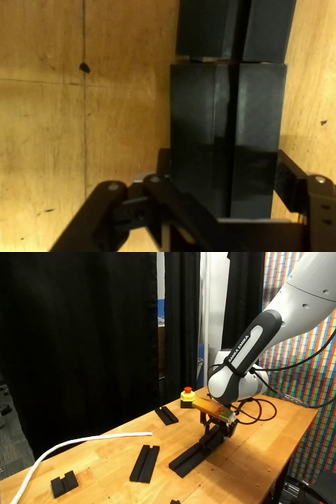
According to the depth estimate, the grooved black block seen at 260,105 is 14 centimeters from the camera.
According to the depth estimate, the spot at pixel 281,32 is 14 centimeters from the camera.
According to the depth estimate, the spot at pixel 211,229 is 8 centimeters from the camera.
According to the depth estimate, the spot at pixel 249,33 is 14 centimeters from the camera.
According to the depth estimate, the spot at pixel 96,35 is 15 centimeters from the camera.
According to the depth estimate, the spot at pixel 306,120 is 18 centimeters from the camera.
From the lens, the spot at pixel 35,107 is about 16 centimeters away.
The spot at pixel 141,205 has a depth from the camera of 12 centimeters.
